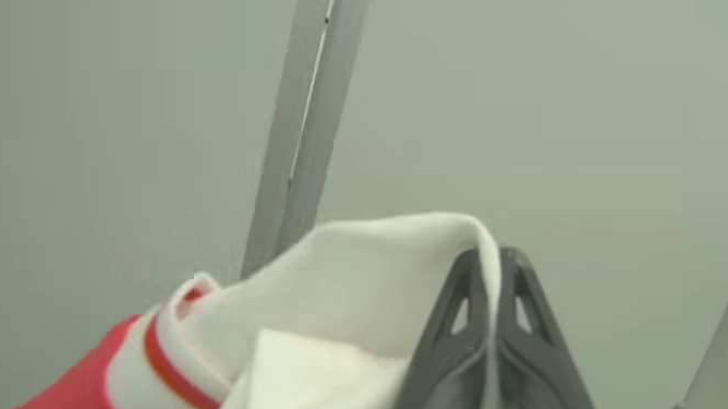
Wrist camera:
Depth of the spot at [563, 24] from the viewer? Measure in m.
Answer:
0.627 m
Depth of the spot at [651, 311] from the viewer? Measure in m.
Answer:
0.846 m
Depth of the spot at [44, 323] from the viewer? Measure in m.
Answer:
0.550 m
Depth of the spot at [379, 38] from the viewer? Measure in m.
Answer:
0.564 m
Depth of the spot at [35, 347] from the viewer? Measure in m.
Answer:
0.555 m
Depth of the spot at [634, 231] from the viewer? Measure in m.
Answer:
0.774 m
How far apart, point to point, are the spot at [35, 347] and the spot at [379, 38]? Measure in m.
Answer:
0.443 m
